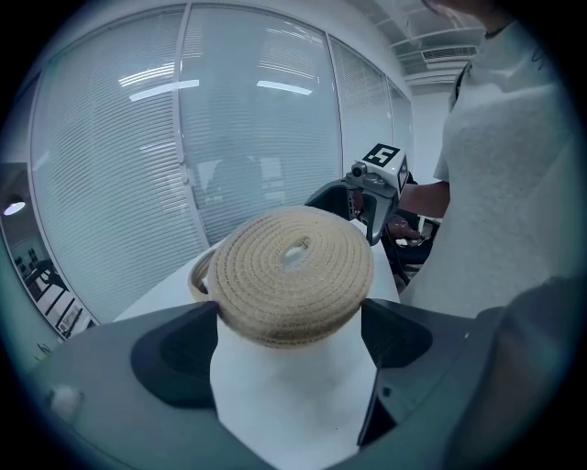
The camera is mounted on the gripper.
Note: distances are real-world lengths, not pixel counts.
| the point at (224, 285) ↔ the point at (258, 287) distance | 3 cm |
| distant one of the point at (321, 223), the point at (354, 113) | the point at (354, 113) |
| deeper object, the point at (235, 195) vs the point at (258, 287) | the point at (235, 195) |
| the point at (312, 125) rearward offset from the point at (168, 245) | 20 cm |
